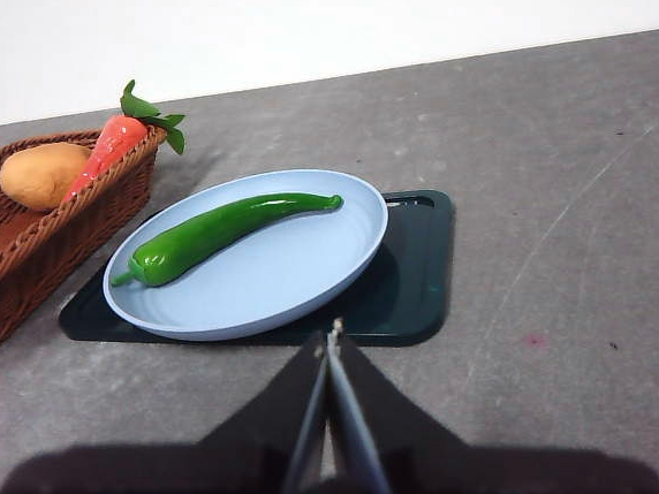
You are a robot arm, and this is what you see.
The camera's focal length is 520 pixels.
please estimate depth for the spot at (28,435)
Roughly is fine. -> 29 centimeters
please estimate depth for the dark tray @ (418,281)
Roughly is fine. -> 32 centimeters
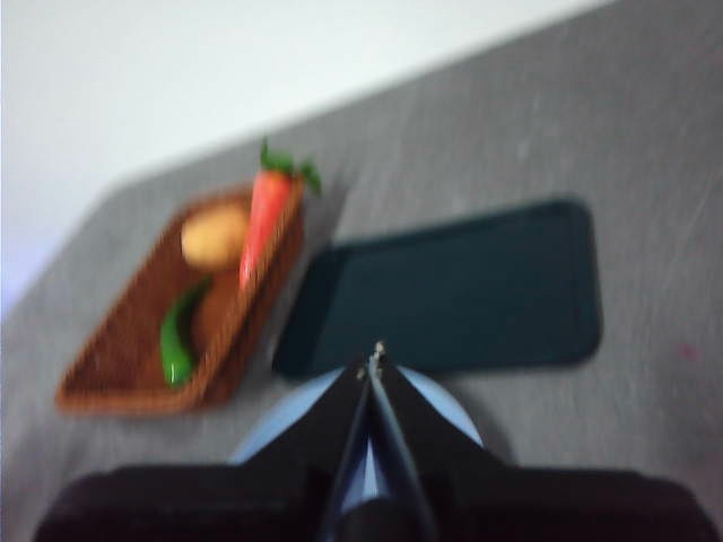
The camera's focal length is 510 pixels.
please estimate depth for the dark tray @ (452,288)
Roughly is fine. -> 41 centimeters
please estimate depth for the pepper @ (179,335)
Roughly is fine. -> 49 centimeters
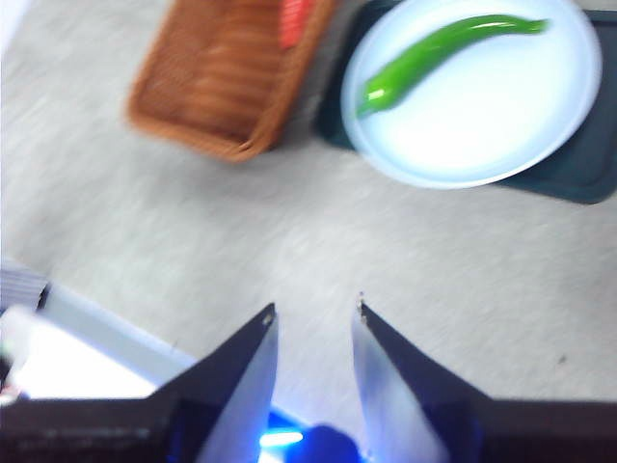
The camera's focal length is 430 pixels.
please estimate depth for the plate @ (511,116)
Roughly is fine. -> 36 centimeters
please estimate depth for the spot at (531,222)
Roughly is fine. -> 34 centimeters
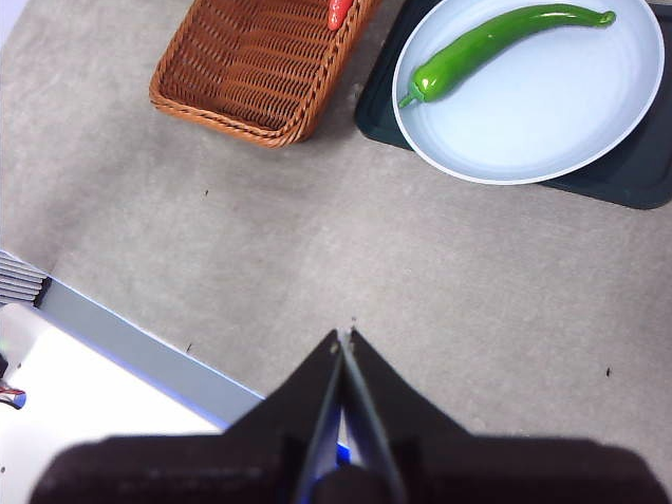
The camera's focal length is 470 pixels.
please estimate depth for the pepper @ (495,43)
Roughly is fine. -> 39 centimeters
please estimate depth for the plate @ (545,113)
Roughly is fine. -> 37 centimeters
